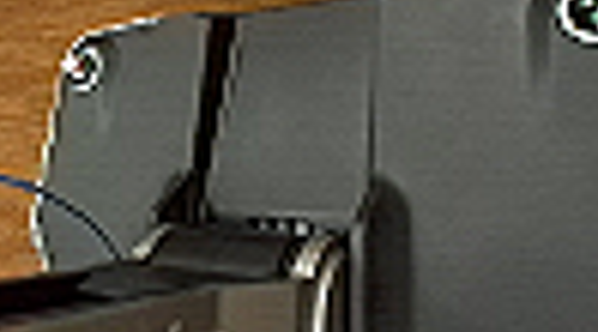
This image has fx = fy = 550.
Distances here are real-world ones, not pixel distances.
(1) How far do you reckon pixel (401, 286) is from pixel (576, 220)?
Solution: about 13.7 centimetres
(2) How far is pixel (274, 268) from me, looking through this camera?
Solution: about 40.2 centimetres
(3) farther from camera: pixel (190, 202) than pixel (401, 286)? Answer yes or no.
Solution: yes
